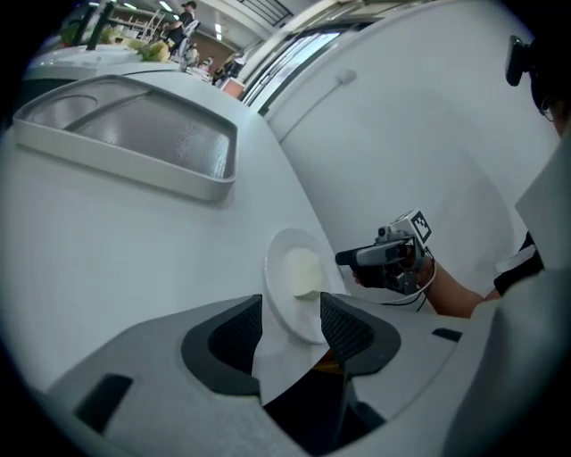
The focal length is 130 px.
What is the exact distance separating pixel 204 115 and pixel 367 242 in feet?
1.738

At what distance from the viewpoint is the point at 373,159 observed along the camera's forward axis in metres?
0.384

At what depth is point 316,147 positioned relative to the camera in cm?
53.3

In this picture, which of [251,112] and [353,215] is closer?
[353,215]

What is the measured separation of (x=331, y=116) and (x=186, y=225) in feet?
2.247

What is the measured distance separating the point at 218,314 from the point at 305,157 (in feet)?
2.078

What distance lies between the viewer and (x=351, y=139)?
1.418ft

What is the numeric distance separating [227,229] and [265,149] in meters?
0.316

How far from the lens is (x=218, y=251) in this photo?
0.417 ft

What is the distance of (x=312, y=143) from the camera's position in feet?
1.789

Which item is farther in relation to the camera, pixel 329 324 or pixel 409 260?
pixel 409 260

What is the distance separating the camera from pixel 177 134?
14.3 centimetres

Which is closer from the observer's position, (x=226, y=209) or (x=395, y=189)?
(x=226, y=209)

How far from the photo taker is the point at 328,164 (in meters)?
0.493

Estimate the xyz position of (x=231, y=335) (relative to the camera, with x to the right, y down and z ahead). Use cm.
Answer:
(-3.4, 6.5, 6.5)

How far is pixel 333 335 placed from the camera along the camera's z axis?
0.271ft

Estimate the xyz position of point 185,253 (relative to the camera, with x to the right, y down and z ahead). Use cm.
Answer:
(-9.3, 2.3, 10.3)

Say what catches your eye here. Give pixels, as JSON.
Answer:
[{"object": "food", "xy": [302, 270]}]
